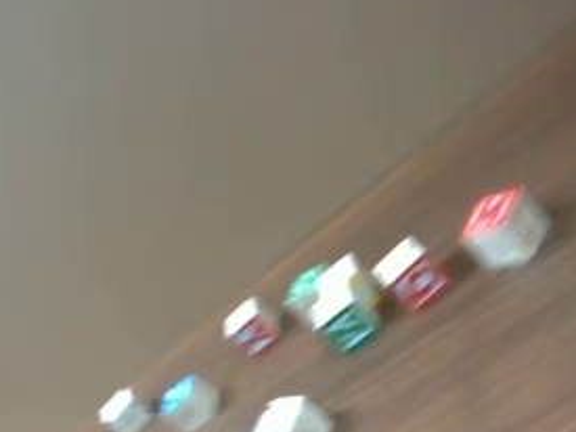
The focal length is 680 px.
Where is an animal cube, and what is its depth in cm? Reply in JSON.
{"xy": [505, 231], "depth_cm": 38.1}
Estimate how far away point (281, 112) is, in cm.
59.6
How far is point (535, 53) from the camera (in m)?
0.555
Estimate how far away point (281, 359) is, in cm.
52.7
